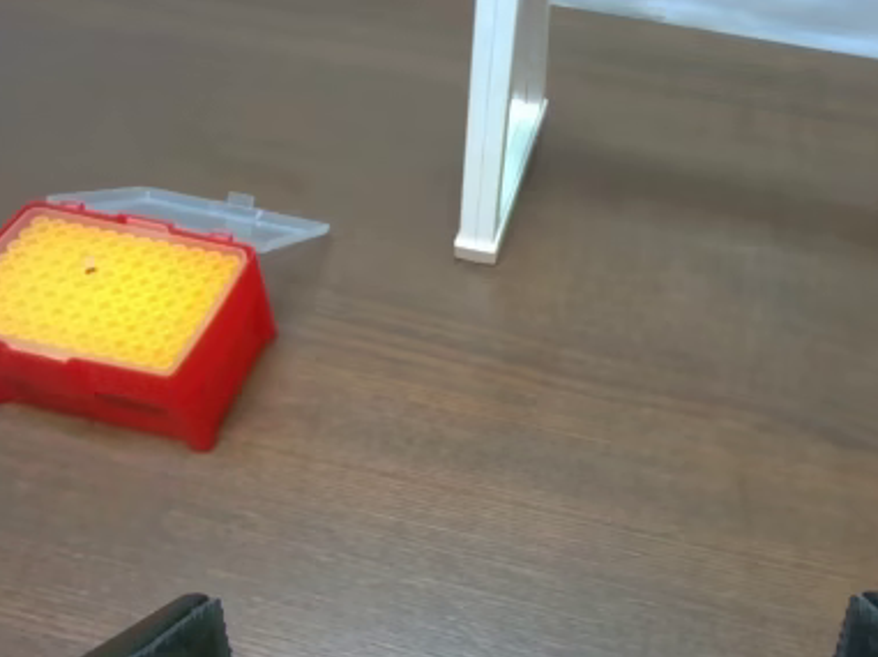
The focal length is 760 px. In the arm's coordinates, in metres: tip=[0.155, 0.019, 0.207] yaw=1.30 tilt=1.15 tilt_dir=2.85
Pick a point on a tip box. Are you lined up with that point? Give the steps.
Tip box: pixel (102, 319)
Spot straight below the gripper: below the picture
Error right in the picture ≈ -0.186 m
Error up in the picture ≈ 0.182 m
Picture right, in the arm's axes = (cos(yaw), sin(yaw)) = (cos(1.30), sin(1.30)) = (0.267, 0.964)
Picture up, in the arm's axes = (-sin(yaw), cos(yaw)) = (-0.964, 0.267)
Move = error right * picture right + error up * picture up = -0.186 * (0.267, 0.964) + 0.182 * (-0.964, 0.267) = (-0.225, -0.131) m
New position = tip + move = (0.155, 0.019) + (-0.225, -0.131) = (-0.070, -0.112) m
Length of the move = sqrt((-0.225)^2 + (-0.131)^2) = 0.260 m
Lined up (within 0.02 m)? 0.260 >= 0.02, so no
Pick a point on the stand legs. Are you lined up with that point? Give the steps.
Stand legs: pixel (501, 111)
Spot straight below the gripper: below the picture
Error right in the picture ≈ -0.015 m
Error up in the picture ≈ 0.320 m
Picture right, in the arm's axes = (cos(yaw), sin(yaw)) = (cos(1.30), sin(1.30)) = (0.267, 0.964)
Picture up, in the arm's axes = (-sin(yaw), cos(yaw)) = (-0.964, 0.267)
Move = error right * picture right + error up * picture up = -0.015 * (0.267, 0.964) + 0.320 * (-0.964, 0.267) = (-0.312, 0.071) m
New position = tip + move = (0.155, 0.019) + (-0.312, 0.071) = (-0.157, 0.090) m
Length of the move = sqrt((-0.312)^2 + 0.071^2) = 0.320 m
Lined up (within 0.02 m)? 0.320 >= 0.02, so no
